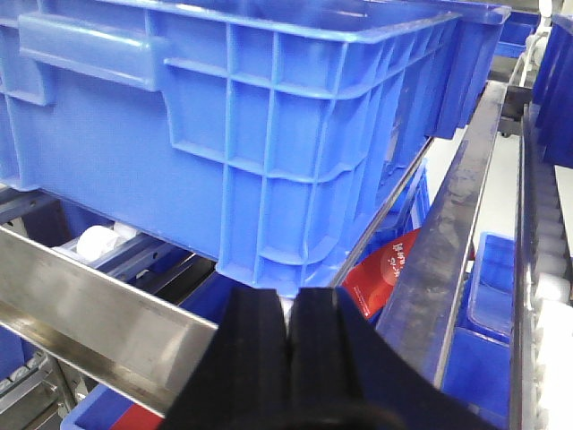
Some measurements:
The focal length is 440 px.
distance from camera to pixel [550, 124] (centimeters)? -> 59.3 centimetres
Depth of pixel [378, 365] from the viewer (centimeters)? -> 8.0 centimetres
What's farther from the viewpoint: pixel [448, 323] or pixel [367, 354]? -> pixel [448, 323]
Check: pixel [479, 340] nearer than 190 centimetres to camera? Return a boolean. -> true
